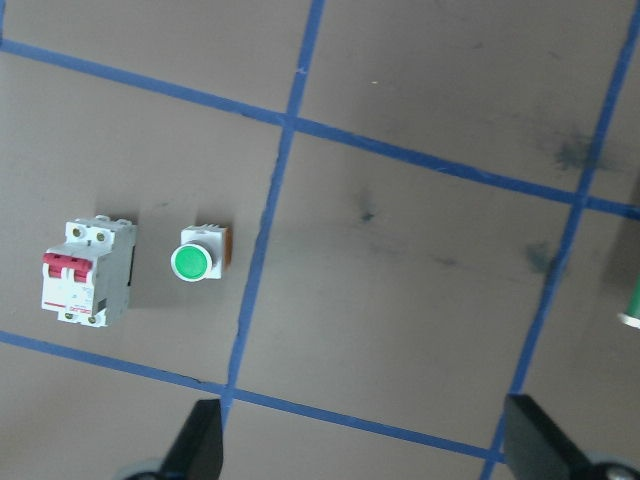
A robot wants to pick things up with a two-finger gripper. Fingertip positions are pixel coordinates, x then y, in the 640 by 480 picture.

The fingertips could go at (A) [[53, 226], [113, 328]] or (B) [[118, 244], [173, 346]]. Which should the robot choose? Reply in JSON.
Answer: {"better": "A", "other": "slips"}

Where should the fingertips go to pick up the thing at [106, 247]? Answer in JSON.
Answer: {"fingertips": [[33, 256], [144, 285]]}

